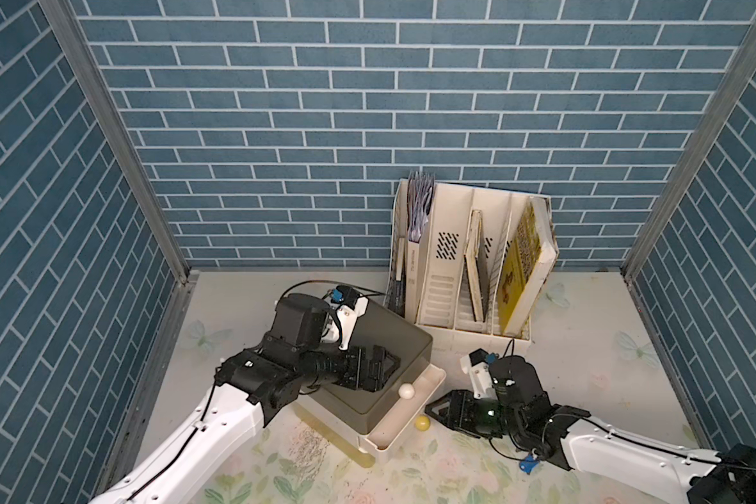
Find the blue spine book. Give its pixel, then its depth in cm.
(404, 291), 94.6 cm
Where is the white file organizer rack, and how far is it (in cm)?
(465, 262), 99.7 cm
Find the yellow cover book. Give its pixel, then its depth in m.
(532, 257), 0.921 m
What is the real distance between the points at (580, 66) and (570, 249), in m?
0.469
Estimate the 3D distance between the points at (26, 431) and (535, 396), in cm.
77.9
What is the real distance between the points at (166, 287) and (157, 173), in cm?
29.5
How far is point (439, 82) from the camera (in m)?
0.895
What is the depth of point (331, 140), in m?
0.989
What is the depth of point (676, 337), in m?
1.091
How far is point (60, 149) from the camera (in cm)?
81.1
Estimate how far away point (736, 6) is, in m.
0.805
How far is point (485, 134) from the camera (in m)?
0.977
